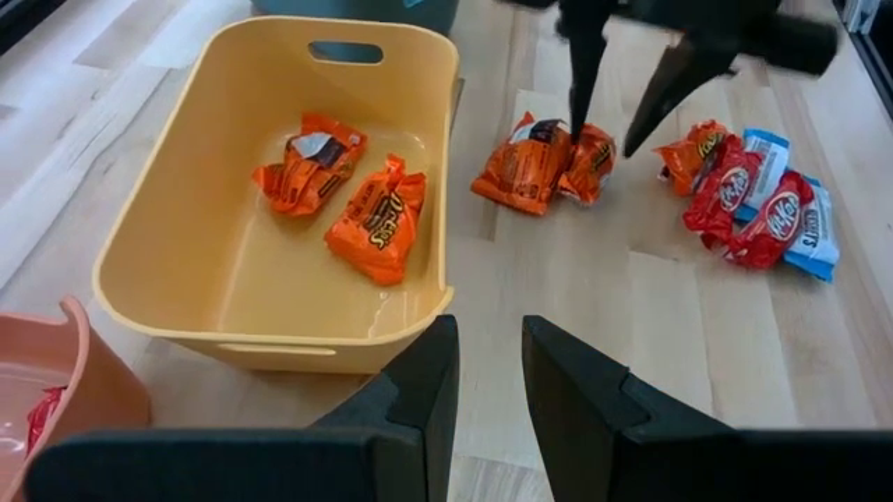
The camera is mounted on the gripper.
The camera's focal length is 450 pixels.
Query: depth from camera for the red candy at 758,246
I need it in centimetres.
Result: 27.9
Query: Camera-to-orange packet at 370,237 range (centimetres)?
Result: 25.6
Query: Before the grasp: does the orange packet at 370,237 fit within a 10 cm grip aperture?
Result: yes
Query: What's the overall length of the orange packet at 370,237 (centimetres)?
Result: 6.7
